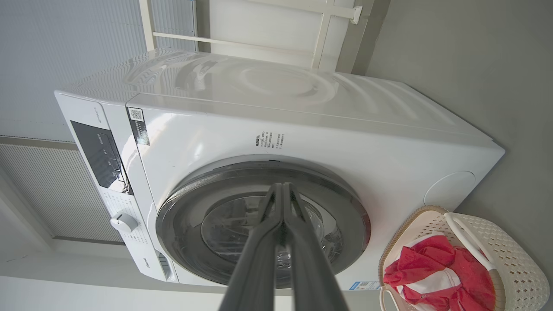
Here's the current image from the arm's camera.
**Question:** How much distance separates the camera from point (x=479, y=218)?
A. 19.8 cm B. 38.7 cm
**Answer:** B

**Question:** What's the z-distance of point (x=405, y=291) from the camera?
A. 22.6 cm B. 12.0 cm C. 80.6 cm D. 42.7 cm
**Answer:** D

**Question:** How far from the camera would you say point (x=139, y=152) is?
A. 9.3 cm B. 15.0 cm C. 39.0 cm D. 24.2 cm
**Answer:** C

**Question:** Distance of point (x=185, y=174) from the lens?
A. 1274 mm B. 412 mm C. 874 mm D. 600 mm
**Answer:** B

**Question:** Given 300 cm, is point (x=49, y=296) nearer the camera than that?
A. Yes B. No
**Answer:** A

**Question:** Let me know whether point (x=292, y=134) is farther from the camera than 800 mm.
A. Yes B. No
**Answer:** B

